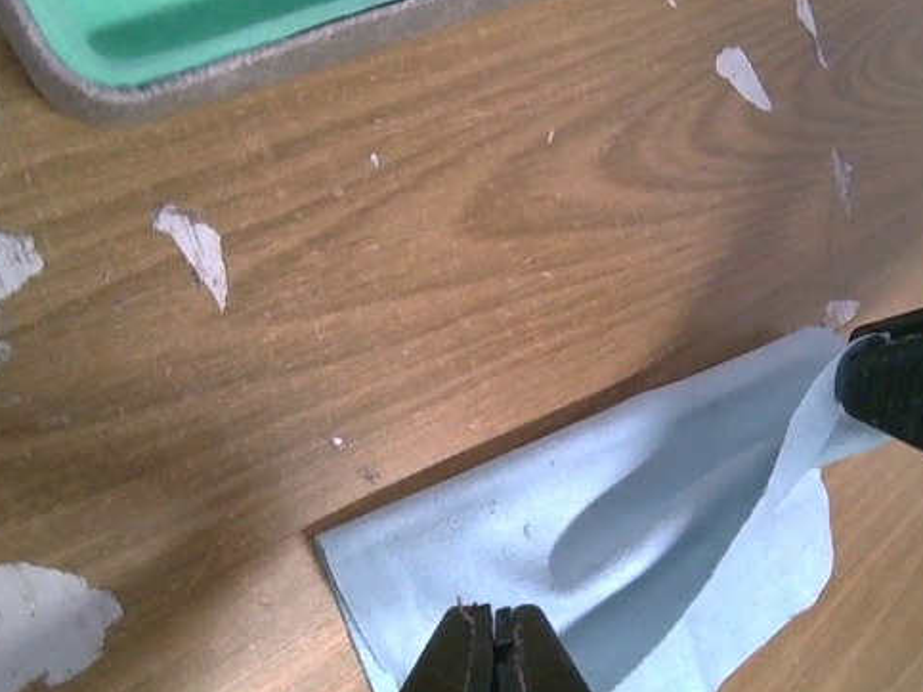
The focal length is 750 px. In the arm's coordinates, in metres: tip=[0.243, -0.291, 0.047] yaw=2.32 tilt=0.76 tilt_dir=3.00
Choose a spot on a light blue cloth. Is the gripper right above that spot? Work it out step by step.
Light blue cloth: at (660, 524)
Spot straight below the gripper: (373, 595)
Offset right in the image: about 0.062 m
Offset up in the image: about 0.005 m
Image right, in the arm's axes = (cos(yaw), sin(yaw)) = (cos(2.32), sin(2.32)) = (-0.681, 0.732)
Image up, in the arm's axes = (-sin(yaw), cos(yaw)) = (-0.732, -0.681)
Move = offset right * image right + offset up * image up = 0.062 * (-0.681, 0.732) + 0.005 * (-0.732, -0.681) = (-0.046, 0.042) m
Target = tip + move = (0.243, -0.291) + (-0.046, 0.042) = (0.197, -0.249) m
Distance to move = sqrt((-0.046)^2 + 0.042^2) = 0.062 m
Lined up (within 0.02 m)? 0.062 >= 0.02, so no
